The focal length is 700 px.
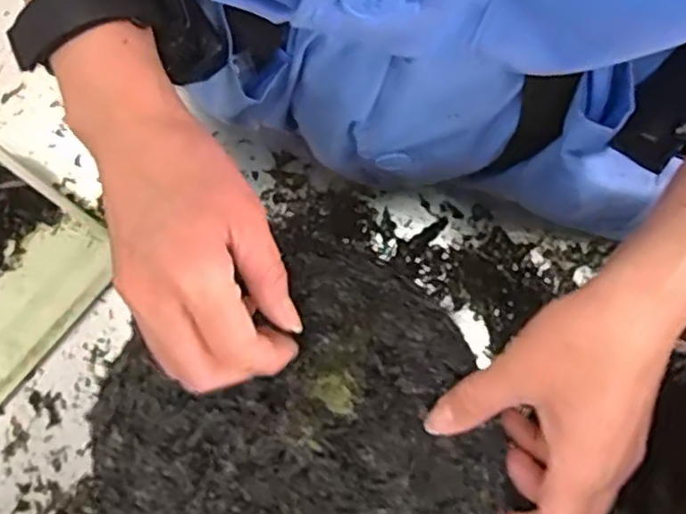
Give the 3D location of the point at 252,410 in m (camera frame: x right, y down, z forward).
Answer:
(-0.046, 0.074, 0.363)

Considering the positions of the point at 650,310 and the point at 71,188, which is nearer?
the point at 650,310

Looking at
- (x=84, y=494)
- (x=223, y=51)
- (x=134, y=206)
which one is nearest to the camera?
(x=134, y=206)

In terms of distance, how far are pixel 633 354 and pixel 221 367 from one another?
0.558 ft

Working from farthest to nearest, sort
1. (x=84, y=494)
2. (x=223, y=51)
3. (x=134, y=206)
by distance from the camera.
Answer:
(x=84, y=494)
(x=223, y=51)
(x=134, y=206)

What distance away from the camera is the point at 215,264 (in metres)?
0.284

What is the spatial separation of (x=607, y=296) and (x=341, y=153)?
0.552ft

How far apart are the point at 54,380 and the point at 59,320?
47 millimetres

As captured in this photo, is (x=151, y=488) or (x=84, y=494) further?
(x=84, y=494)

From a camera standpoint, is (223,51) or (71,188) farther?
(71,188)

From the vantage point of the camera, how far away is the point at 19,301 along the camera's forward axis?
1.829 ft

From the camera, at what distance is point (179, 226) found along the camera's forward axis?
0.919 feet

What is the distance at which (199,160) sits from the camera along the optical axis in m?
0.291

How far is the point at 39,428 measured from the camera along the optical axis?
55.4 centimetres

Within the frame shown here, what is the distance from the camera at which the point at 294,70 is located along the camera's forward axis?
353 millimetres

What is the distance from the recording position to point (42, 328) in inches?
21.76

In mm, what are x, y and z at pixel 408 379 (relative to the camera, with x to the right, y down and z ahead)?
(32, 59, 366)

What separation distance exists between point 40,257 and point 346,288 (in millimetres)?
313

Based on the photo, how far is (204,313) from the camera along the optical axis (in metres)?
0.282

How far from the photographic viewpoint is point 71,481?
0.553m

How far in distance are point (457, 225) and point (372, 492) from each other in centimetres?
27.6

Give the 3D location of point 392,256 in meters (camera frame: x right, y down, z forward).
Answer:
(0.039, -0.004, 0.581)

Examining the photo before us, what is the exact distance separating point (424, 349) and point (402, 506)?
2.98 inches
